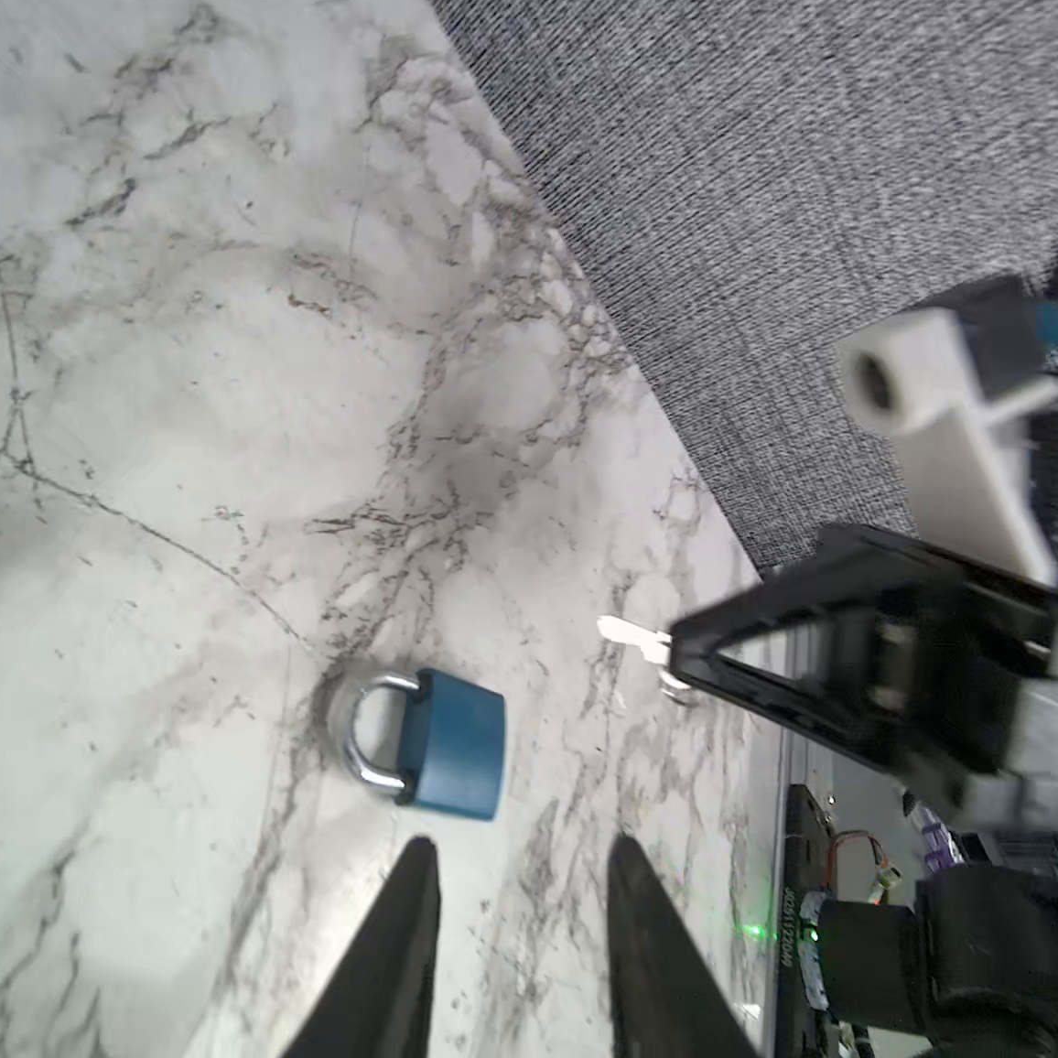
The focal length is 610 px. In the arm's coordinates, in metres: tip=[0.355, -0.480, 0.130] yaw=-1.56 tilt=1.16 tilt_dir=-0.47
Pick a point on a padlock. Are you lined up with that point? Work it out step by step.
Padlock: at (458, 759)
Going straight down, the gripper lands at: (198, 876)
Gap right in the image ≈ 0.077 m
Gap up in the image ≈ 0.033 m
Image right, in the arm's axes = (cos(yaw), sin(yaw)) = (cos(-1.56), sin(-1.56)) = (0.011, -1.000)
Image up, in the arm's axes = (-sin(yaw), cos(yaw)) = (1.000, 0.011)
Move = gap right × image right + gap up × image up = 0.077 × (0.011, -1.000) + 0.033 × (1.000, 0.011) = (0.034, -0.077) m
New position = tip + move = (0.355, -0.480) + (0.034, -0.077) = (0.389, -0.557) m
Length of the move = √(0.034² + (-0.077)²) = 0.084 m
Lined up (within 0.02 m)? 0.084 ≥ 0.02, so no
